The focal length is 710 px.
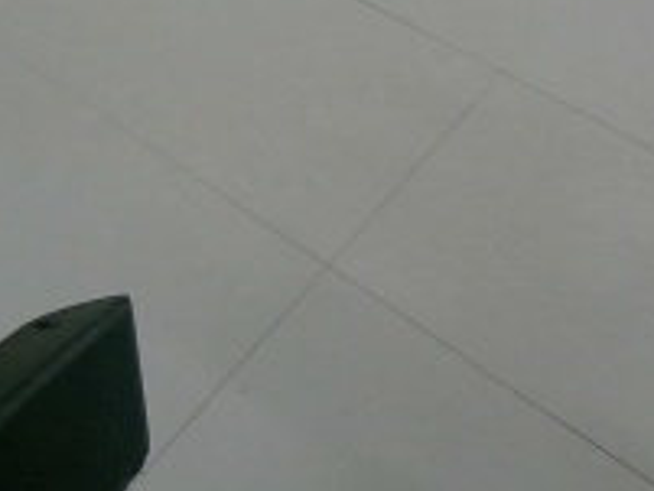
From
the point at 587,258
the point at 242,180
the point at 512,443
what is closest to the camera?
the point at 512,443

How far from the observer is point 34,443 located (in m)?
0.071

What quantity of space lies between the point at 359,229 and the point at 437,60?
2.84 inches

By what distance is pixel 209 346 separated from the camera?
0.678 feet

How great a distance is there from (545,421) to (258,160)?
0.122 m

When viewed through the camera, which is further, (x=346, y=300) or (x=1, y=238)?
(x=1, y=238)

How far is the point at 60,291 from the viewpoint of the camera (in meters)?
0.223

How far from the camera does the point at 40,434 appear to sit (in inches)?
2.84

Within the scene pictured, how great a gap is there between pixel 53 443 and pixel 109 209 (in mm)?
169

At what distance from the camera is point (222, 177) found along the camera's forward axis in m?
0.236

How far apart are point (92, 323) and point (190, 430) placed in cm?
11.8

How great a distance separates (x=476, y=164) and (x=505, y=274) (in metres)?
0.040

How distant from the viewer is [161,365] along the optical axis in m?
0.206

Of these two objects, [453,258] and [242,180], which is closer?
[453,258]

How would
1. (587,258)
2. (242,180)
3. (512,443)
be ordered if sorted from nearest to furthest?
1. (512,443)
2. (587,258)
3. (242,180)

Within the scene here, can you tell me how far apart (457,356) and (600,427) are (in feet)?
0.141

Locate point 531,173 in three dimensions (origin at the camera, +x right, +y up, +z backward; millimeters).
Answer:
(65, 23, -219)

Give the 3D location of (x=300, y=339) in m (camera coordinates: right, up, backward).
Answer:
(-0.007, -0.027, -0.203)

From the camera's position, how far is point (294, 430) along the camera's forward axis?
0.191 metres

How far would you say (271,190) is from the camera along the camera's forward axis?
230 millimetres

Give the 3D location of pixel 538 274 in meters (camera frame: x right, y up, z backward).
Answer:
(0.062, -0.009, -0.202)

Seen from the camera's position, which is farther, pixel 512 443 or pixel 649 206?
pixel 649 206

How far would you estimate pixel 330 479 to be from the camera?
0.182 m
